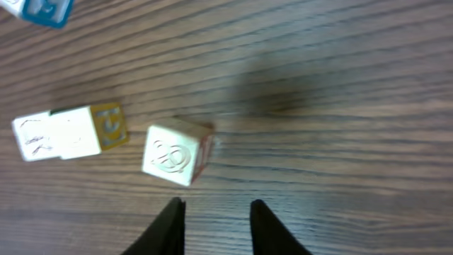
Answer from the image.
Confirm or deny: the animal cube seen at (88, 127) is wider than 2.4 inches. (yes/no) No
